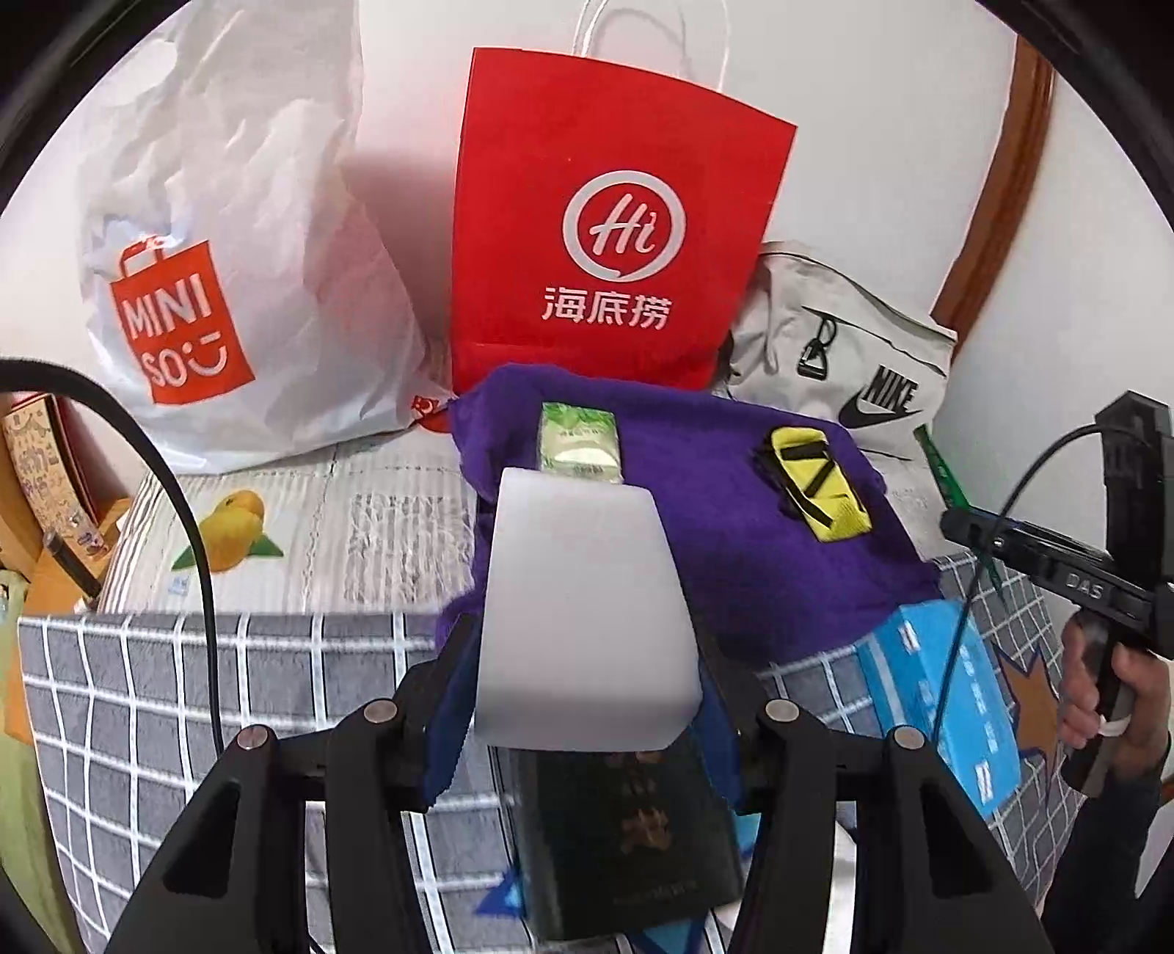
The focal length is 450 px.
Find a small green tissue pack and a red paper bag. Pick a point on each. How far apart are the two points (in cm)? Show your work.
Small green tissue pack: at (580, 445), depth ≈ 28.6 cm
Red paper bag: at (610, 257), depth ≈ 27.6 cm
Gap in the image plane ≈ 13.4 cm
Depth gap = 28.6 - 27.6 = 1.0 cm
Total distance = √(gap in the image plane² + depth gap²) = √(13.4² + 1.0²) = 13.4 cm
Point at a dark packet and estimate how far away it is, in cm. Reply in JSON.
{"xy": [632, 837], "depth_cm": 12.4}
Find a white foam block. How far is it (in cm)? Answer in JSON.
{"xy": [580, 617], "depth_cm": 10.4}
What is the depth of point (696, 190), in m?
0.242
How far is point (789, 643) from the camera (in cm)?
24.2
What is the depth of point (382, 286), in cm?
24.0
